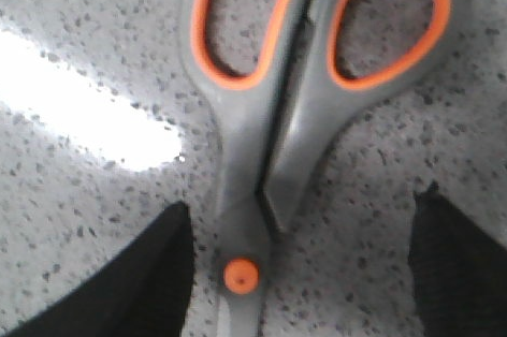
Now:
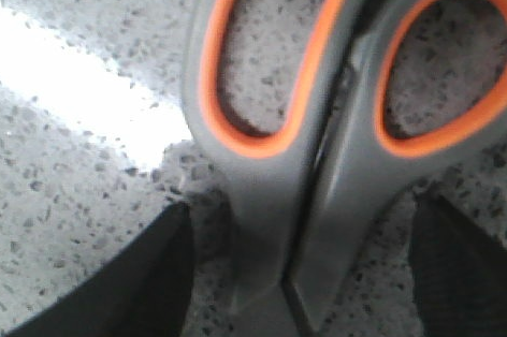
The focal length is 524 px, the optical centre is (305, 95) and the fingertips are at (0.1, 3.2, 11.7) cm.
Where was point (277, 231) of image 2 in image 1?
[251, 152]
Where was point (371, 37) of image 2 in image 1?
out of view
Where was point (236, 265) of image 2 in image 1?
[220, 178]
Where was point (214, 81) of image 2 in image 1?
[202, 30]
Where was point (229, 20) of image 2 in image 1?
out of view
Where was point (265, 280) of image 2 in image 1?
[243, 188]
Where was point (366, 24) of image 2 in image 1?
out of view
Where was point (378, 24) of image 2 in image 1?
out of view
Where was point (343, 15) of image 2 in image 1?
out of view
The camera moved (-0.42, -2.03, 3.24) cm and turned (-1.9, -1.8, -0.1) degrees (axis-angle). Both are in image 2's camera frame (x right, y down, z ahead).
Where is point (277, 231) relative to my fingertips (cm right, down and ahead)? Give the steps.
Same point in image 1: (251, 152)
Lens distortion: small
Without the rotation = (251, 152) rotated by (1.9, 1.8, 0.1) degrees = (268, 134)
Shift in y = 134 - 231 = -97 px
Pixels from centre = 134 - 95 = 39 px
Depth = (focal length * move down - pixels from centre * move ahead) / shift = (524 * (-2.03) - 39 * 3.24) / (-97) = (-1063.72 - 126.36) / (-97) = -1190.08 / (-97) = 12.3 cm
Right of the camera = (x - centre x) * depth / focal length = (277 - 305) * 12.3 / 524 = -0.7 cm
Down from the camera = (y - centre y) * depth / focal length = (231 - 95) * 12.3 / 524 = 3.2 cm
Offset = (right, down, depth) - fingertips = (-0.7, 3.2, 12.3) - (0.1, 3.2, 11.7) = (-0.8, 0.0, 0.6) cm
If I closed now, would that point be between the fingertips? maybe
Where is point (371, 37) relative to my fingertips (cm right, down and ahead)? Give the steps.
Same point in image 1: out of view, so can't triangulate
Estimated depth ≈ 11.4 cm
Right of the camera = (x - centre x) * depth / focal length = (371 - 305) * 11.4 / 524 = 1.4 cm
Down from the camera = (y - centre y) * depth / focal length = (37 - 95) * 11.4 / 524 = -1.3 cm
Offset = (right, down, depth) - fingertips = (1.4, -1.3, 11.4) - (0.1, 3.2, 11.7) = (1.3, -4.5, -0.3) cm
If I closed now, would that point be between the fingertips? no
